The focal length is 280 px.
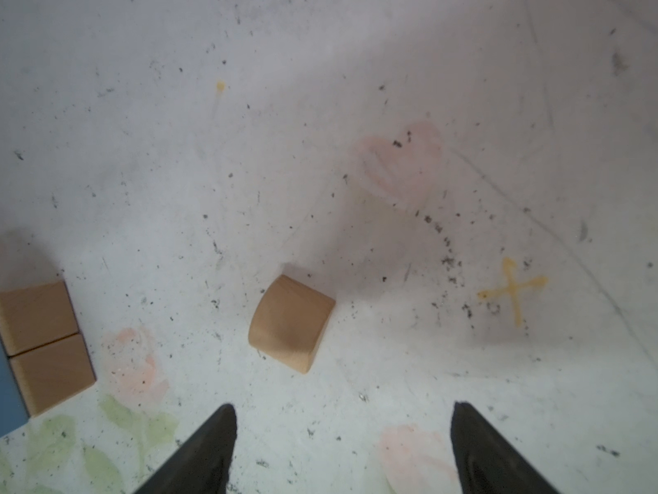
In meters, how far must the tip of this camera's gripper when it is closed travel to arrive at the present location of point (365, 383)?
0.038

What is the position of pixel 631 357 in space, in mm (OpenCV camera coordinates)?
(118, 40, 99)

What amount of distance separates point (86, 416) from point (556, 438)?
25.5 centimetres

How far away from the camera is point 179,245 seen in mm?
145

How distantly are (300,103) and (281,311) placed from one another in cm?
8.3

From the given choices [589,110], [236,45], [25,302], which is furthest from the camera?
[25,302]

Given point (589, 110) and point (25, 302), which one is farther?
point (25, 302)

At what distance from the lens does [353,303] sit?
12.5 centimetres

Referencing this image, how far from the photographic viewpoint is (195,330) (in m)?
0.148

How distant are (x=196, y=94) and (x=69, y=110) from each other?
7.3 cm

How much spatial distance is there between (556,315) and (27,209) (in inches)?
10.66

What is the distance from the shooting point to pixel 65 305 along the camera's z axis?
0.534 feet

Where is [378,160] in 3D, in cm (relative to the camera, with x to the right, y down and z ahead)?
(2.1, -3.3, 11.6)

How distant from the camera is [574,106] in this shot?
0.319 feet

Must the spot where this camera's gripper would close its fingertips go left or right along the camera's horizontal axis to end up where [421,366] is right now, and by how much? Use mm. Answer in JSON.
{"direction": "right", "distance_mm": 37}

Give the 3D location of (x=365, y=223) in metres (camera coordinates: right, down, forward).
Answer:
(0.016, -0.009, 0.120)

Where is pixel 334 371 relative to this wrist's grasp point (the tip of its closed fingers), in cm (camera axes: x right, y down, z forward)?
(-0.2, 0.1, 3.9)

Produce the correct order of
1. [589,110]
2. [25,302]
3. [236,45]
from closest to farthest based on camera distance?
1. [589,110]
2. [236,45]
3. [25,302]

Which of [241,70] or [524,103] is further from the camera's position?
[241,70]

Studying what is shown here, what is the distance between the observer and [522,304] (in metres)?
0.107

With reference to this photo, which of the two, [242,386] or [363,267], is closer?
[363,267]

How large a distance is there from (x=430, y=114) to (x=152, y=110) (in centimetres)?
12.8

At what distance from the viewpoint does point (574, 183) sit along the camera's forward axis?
99mm

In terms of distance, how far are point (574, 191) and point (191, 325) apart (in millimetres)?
180

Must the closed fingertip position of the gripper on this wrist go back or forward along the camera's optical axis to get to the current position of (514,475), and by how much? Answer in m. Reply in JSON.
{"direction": "back", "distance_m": 0.033}

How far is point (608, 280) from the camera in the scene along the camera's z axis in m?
0.099

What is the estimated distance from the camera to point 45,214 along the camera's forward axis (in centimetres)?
16.4
